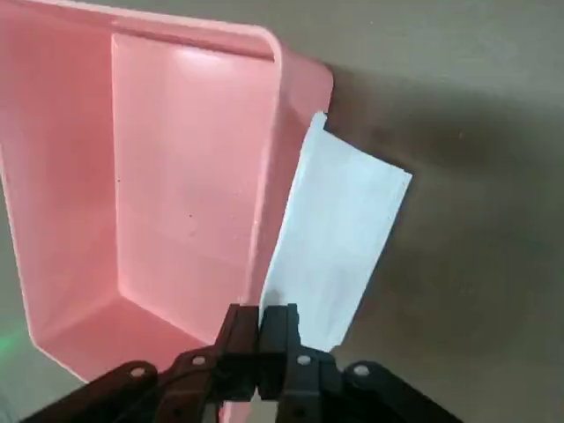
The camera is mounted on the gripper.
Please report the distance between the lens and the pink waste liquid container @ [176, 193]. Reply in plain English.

The estimated depth of the pink waste liquid container @ [176, 193] from the camera is 334 millimeters.

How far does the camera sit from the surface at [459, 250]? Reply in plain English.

The camera depth at the surface at [459, 250] is 235 millimeters.

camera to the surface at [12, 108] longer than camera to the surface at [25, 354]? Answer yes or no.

no

